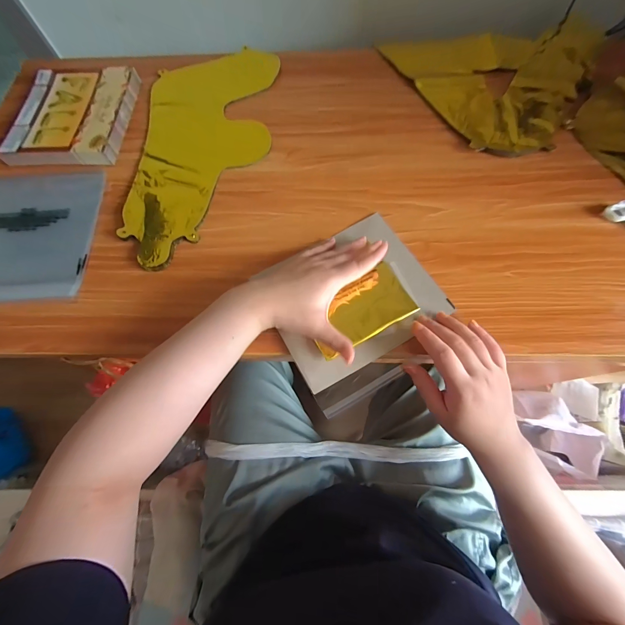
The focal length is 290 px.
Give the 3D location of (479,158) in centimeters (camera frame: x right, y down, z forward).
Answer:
(23.6, -21.8, 41.2)

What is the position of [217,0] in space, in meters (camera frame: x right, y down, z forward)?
(-0.283, -0.926, 0.863)

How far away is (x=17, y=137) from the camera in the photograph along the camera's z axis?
42.4 centimetres

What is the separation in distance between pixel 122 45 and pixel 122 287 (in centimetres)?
78.0

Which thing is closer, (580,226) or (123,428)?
(123,428)

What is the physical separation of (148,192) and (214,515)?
0.490 meters

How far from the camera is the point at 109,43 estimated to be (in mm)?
711

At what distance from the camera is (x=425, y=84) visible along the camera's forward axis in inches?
18.80

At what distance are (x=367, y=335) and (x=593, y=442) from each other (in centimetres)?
80.2

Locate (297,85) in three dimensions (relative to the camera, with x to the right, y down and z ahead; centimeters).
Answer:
(-2.5, -37.6, 48.2)

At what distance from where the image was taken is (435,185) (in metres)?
0.405

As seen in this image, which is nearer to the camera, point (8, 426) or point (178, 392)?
point (178, 392)

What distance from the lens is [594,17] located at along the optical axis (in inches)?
24.64

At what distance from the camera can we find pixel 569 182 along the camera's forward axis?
40.0 centimetres

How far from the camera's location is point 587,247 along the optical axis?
0.357 m

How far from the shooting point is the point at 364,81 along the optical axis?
1.551 ft

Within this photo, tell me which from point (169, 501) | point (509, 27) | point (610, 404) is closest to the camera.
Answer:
point (169, 501)

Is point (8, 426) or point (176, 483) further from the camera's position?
point (8, 426)

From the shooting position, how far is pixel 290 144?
0.438m

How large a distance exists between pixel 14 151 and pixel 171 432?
476 mm

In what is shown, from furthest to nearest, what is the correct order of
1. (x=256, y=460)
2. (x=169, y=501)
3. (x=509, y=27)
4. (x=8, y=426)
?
(x=8, y=426)
(x=509, y=27)
(x=169, y=501)
(x=256, y=460)

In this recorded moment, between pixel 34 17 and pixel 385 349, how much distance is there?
0.934 m

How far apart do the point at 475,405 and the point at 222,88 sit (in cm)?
58.3
